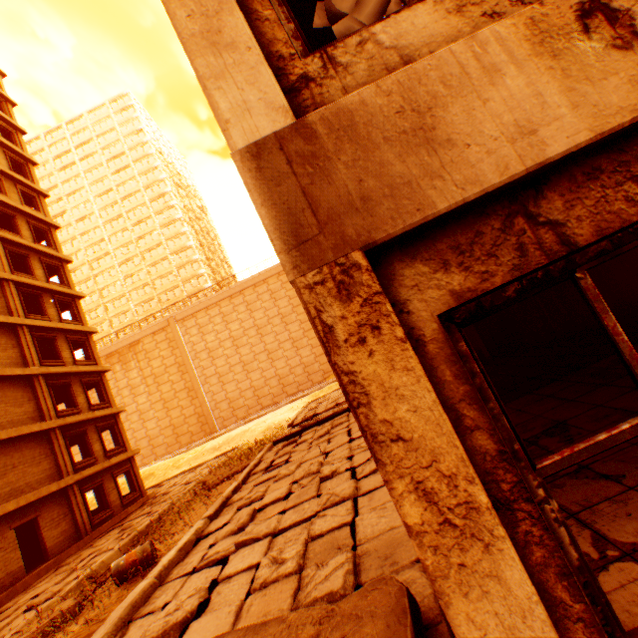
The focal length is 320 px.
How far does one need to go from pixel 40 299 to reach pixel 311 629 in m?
25.5

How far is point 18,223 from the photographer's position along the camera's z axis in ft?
70.1

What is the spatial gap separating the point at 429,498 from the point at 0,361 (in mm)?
22617

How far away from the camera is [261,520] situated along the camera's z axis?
669cm

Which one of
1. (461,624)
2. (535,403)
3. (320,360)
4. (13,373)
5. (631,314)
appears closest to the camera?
(461,624)

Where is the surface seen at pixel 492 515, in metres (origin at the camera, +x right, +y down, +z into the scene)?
(0.64, 0.73, 1.17)

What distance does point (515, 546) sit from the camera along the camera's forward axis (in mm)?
1263

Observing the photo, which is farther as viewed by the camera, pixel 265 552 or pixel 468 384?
pixel 265 552

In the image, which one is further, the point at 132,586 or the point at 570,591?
the point at 132,586

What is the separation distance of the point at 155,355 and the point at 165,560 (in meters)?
46.8

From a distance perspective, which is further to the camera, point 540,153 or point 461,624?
point 540,153

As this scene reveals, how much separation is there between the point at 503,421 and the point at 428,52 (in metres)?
1.77

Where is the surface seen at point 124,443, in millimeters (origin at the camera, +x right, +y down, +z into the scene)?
(-13240, 8432, 21672)

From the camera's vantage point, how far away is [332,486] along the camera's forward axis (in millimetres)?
7020

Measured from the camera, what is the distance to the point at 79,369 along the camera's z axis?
20344 mm

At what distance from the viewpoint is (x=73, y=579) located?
11.0 m

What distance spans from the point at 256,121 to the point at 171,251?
6565 cm

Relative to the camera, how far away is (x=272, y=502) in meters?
7.71

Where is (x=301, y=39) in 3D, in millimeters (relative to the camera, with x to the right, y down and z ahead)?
(-94, -1507, 1720)

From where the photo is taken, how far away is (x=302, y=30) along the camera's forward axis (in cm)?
373

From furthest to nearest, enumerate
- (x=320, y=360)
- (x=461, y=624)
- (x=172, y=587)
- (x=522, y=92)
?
(x=320, y=360) → (x=172, y=587) → (x=522, y=92) → (x=461, y=624)

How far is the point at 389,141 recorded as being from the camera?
1.39m

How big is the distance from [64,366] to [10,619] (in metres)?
13.6
